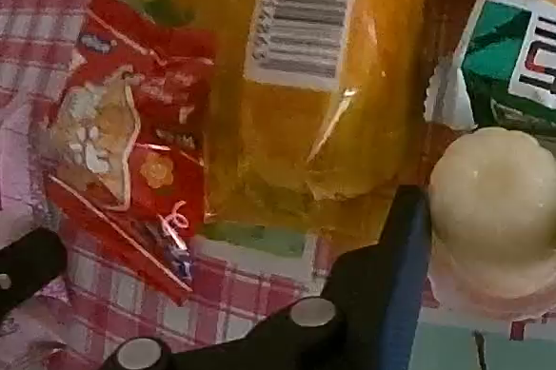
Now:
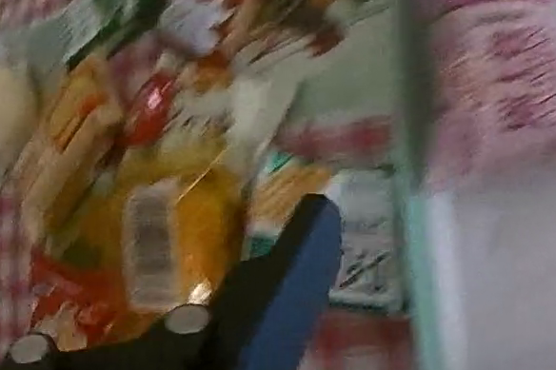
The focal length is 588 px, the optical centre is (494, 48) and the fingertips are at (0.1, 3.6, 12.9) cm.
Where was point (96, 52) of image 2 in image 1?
out of view
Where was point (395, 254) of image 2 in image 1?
out of view
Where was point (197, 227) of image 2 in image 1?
out of view
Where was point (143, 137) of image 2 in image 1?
out of view
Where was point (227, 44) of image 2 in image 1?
out of view
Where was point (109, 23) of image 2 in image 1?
out of view
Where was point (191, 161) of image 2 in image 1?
out of view
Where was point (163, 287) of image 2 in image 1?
[319, 47]
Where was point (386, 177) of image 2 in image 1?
out of view
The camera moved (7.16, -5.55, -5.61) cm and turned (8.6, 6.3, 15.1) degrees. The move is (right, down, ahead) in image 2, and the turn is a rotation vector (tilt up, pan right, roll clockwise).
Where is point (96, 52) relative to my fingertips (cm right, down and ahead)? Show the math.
Match in image 1: out of view, so can't triangulate
Depth by eye ≈ 26.8 cm
Right of the camera ≈ -21.8 cm
Down from the camera ≈ 0.2 cm
Offset = (right, down, depth) - fingertips = (-21.8, 0.2, 26.8) - (0.1, 3.6, 12.9) = (-21.9, -3.4, 13.9) cm
Between the fingers? no
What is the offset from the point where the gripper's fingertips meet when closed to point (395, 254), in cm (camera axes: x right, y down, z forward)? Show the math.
Match in image 1: out of view, so can't triangulate
Depth by eye ≈ 18.8 cm
Right of the camera ≈ -3.3 cm
Down from the camera ≈ 7.0 cm
Offset = (right, down, depth) - fingertips = (-3.3, 7.0, 18.8) - (0.1, 3.6, 12.9) = (-3.4, 3.4, 5.9) cm
Between the fingers? no
